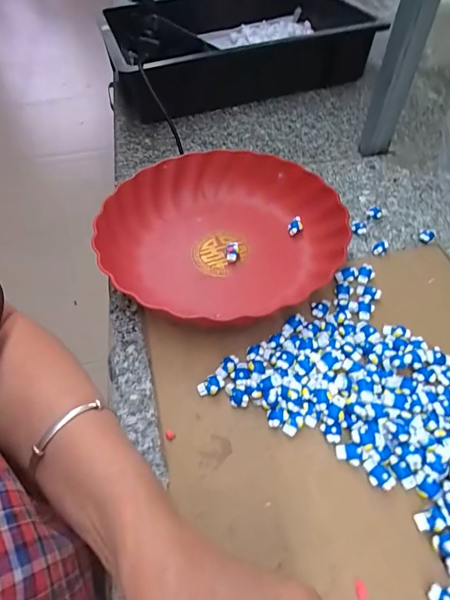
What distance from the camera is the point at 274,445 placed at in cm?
29.3

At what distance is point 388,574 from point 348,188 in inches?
15.70

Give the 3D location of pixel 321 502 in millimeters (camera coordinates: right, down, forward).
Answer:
(67, 141, 270)

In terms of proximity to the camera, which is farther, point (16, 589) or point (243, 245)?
point (243, 245)

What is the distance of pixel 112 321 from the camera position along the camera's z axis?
1.215ft

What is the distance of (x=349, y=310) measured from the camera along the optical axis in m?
0.354

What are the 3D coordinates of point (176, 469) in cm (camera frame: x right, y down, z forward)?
(-3.6, 12.6, 28.6)

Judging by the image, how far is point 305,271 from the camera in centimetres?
39.2

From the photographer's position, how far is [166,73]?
0.582 m

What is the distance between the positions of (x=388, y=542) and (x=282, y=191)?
1.153 ft

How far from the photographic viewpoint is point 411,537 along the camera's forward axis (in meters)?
0.252

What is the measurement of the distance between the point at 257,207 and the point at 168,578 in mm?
380

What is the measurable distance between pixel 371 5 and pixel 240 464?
3.050 ft

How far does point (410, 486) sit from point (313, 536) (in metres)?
0.075

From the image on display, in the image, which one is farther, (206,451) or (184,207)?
(184,207)

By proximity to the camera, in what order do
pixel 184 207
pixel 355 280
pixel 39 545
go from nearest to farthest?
1. pixel 39 545
2. pixel 355 280
3. pixel 184 207

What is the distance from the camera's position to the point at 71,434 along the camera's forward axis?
23.1cm

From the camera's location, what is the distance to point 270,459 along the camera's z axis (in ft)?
0.943

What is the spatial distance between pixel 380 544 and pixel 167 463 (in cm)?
15.3

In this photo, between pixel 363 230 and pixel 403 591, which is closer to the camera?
pixel 403 591

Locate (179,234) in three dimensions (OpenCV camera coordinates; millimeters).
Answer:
(-54, -76, 448)

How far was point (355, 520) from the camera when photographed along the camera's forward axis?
26.1 centimetres

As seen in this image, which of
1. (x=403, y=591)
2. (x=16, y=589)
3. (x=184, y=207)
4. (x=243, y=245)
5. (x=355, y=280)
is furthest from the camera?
(x=184, y=207)
